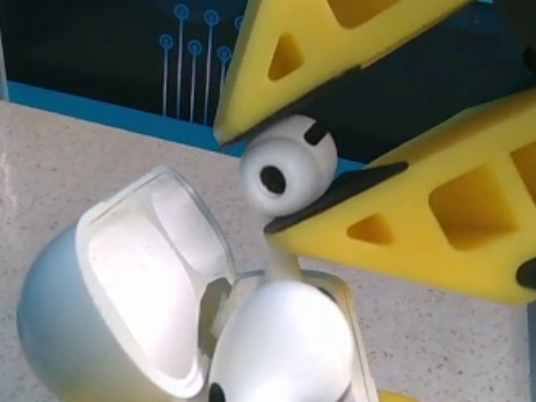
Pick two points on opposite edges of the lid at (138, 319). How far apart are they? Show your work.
Actual size ≈ 2.0 cm
Opposite edges: (78, 219), (186, 398)
Apparent size = √((186 − 78)² + (398 − 219)²) = 209 px
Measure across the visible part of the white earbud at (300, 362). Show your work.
Actual size ≈ 1.5 cm
Opposite edges: (212, 362), (352, 362)
Apparent size = 352 − 212 = 140 px
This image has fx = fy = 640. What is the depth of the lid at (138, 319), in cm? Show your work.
Distance from the camera = focal length × actual size ÷ apparent size = 640 × 2.0 ÷ 209 = 6.1 cm
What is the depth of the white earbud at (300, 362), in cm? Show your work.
Distance from the camera = focal length × actual size ÷ apparent size = 640 × 1.5 ÷ 140 = 6.9 cm
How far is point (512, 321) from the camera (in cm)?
52.7
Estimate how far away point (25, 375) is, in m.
0.43
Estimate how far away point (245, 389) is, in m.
0.06
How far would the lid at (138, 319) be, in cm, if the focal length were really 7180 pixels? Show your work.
Distance from the camera = focal length × actual size ÷ apparent size = 7180 × 2.0 ÷ 209 = 68.7 cm
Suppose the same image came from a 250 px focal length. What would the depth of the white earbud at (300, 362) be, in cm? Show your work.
Distance from the camera = focal length × actual size ÷ apparent size = 250 × 1.5 ÷ 140 = 2.7 cm
